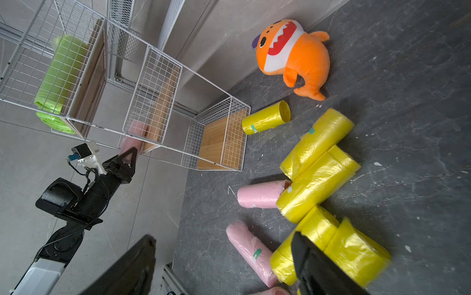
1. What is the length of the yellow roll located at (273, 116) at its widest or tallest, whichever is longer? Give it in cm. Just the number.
13.0
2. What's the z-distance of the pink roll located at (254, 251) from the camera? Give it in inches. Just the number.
13.3
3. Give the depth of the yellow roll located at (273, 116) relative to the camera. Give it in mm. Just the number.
393
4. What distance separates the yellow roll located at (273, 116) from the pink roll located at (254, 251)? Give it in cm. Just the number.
27.9
